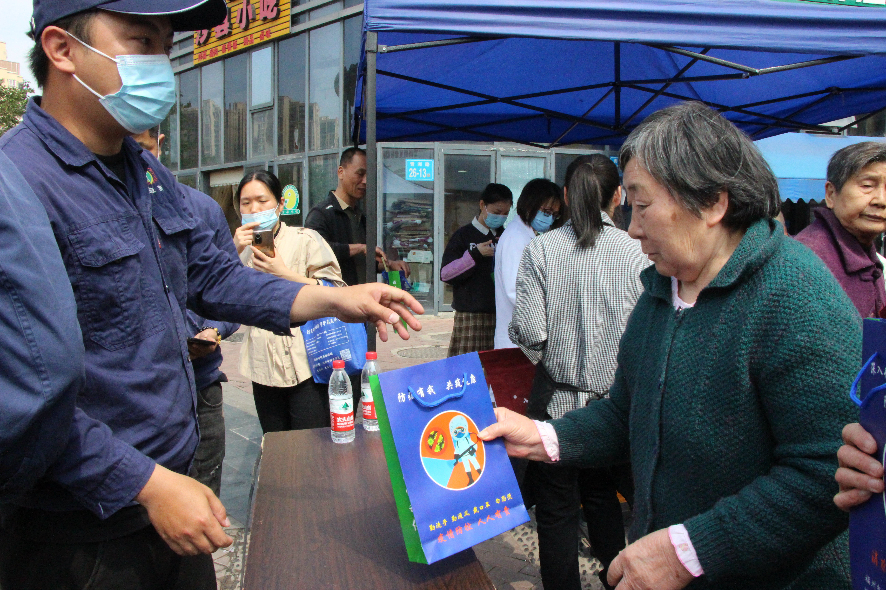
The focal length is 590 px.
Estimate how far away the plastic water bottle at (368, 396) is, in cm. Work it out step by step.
Edges: (371, 351), (369, 430)
Real size ≈ 31.6 cm
Size in the image = sqrt((371 - 369)^2 + (430 - 351)^2) = 79 px
Distance = focal length * real size / size in the image = 590 * 31.6 / 79 = 236.0 cm
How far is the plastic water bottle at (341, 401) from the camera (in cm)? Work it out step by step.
Edges: (338, 359), (343, 443)
Real size ≈ 31.3 cm
Size in the image = sqrt((343 - 338)^2 + (443 - 359)^2) = 84 px
Distance = focal length * real size / size in the image = 590 * 31.3 / 84 = 219.8 cm
